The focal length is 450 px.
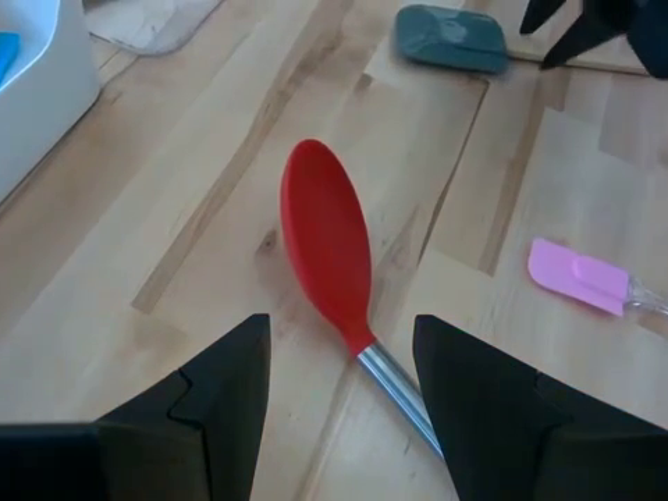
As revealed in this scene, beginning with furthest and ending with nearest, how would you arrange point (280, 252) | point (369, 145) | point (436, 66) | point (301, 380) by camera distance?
point (436, 66) → point (369, 145) → point (280, 252) → point (301, 380)

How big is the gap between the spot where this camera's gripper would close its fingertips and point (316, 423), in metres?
0.13

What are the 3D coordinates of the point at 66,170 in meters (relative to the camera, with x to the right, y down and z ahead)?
(-0.160, -0.048, 0.257)

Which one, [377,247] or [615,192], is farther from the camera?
[615,192]

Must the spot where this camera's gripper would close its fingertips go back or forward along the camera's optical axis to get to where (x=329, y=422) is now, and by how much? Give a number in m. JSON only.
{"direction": "forward", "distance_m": 0.112}

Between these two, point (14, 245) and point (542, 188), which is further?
point (542, 188)

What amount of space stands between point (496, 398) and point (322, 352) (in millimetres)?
171

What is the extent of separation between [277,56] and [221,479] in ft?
1.02

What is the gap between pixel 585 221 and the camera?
0.30m

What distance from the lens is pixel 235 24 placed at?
1.087ft

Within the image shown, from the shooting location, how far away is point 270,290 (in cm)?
24.7

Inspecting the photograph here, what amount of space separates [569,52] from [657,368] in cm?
21.1

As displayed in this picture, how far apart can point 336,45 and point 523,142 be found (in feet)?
0.50

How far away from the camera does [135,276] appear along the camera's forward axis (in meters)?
0.24

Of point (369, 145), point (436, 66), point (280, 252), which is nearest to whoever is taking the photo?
point (280, 252)

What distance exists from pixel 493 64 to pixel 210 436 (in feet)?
1.17

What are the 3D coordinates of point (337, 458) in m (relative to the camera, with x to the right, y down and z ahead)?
(0.001, 0.100, 0.216)

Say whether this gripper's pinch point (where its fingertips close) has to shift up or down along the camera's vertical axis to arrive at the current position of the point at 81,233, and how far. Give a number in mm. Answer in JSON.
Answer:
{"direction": "up", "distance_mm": 30}

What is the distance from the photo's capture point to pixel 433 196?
0.954 ft

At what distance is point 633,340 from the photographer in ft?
0.88

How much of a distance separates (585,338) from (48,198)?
318 millimetres

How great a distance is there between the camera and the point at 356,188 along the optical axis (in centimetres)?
28.4

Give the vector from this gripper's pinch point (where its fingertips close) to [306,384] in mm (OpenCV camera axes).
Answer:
(-17, 48, 118)

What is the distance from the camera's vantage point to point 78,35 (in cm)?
24.0

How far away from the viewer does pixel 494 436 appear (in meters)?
0.07

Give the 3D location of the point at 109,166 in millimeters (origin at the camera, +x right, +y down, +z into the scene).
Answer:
(-136, -51, 263)

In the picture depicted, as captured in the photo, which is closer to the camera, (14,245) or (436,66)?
(14,245)
